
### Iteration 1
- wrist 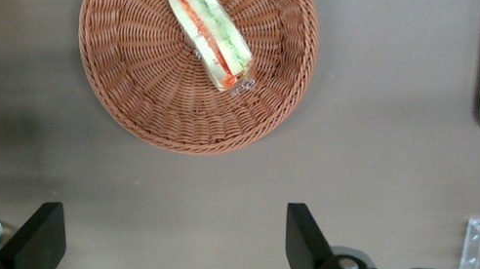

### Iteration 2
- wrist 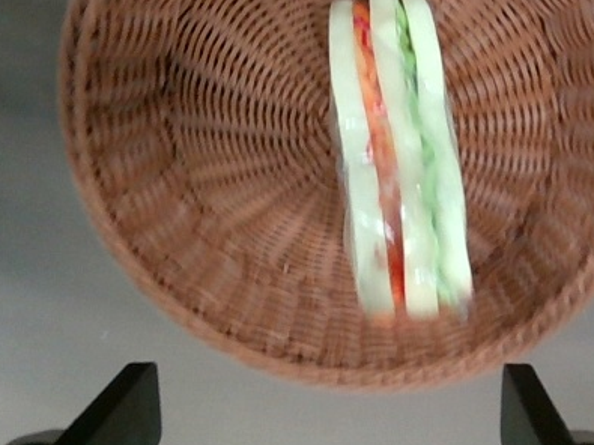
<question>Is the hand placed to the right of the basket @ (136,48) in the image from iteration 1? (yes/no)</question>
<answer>yes</answer>
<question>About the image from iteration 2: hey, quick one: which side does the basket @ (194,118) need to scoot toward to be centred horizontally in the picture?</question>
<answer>right</answer>
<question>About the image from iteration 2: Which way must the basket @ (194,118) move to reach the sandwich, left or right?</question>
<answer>right</answer>
